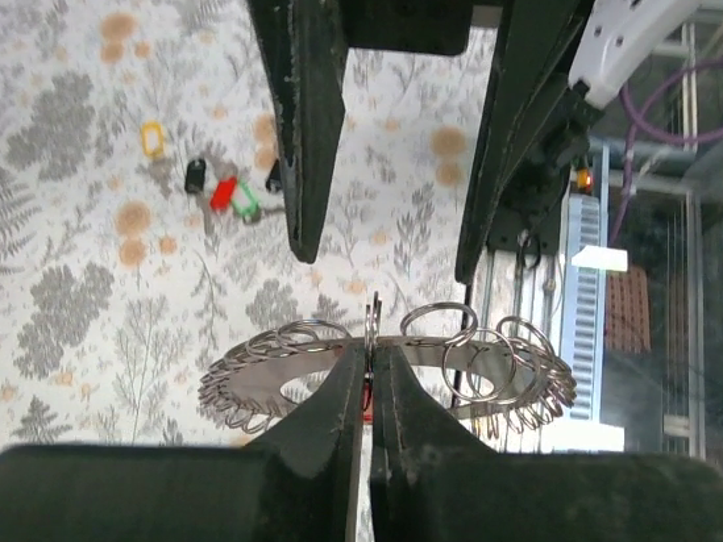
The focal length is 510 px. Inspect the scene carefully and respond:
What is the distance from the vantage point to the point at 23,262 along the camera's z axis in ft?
1.84

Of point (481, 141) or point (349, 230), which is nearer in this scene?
point (481, 141)

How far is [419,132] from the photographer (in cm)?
57.8

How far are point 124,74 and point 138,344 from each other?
34.6 cm

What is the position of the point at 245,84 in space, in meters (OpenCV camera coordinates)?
(-0.137, -0.221, 0.621)

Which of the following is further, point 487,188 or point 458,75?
point 458,75

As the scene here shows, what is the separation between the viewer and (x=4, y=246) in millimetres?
571

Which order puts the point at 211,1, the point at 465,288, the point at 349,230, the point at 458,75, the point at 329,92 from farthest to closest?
the point at 211,1 → the point at 458,75 → the point at 349,230 → the point at 465,288 → the point at 329,92

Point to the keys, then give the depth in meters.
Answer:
[369,358], 0.129 meters

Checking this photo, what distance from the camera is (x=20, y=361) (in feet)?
1.71

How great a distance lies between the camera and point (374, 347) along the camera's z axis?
137 mm

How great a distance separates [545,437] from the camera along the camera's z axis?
452 millimetres

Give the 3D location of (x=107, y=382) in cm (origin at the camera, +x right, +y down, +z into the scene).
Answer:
(-25.0, 11.0, 50.6)

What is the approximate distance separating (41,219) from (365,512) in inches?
18.50

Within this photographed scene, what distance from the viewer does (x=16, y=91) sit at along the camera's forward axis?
64.8cm

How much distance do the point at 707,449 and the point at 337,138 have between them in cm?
47.1

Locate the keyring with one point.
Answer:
(271, 370)

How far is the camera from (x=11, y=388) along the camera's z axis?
1.683 ft

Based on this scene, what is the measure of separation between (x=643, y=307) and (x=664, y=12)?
0.27 m
